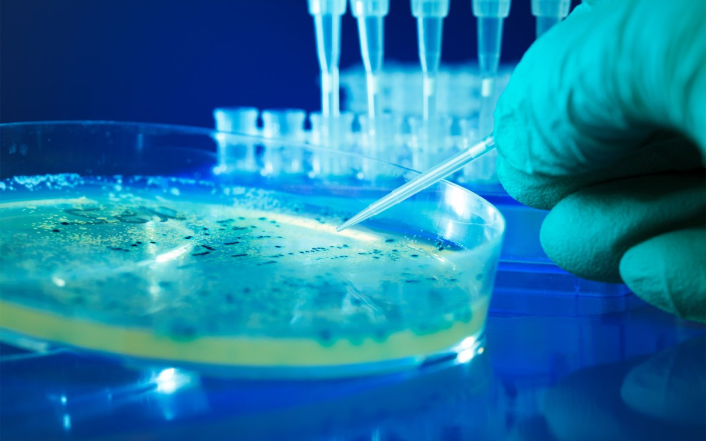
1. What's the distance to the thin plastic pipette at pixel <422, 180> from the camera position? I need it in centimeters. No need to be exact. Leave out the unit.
20
